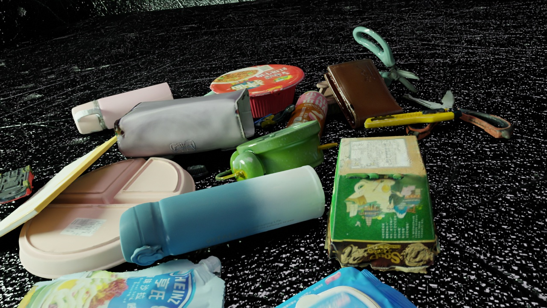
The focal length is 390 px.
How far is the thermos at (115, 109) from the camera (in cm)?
81.7
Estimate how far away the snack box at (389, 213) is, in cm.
40.7
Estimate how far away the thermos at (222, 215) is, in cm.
43.3
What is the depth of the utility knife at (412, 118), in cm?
62.5
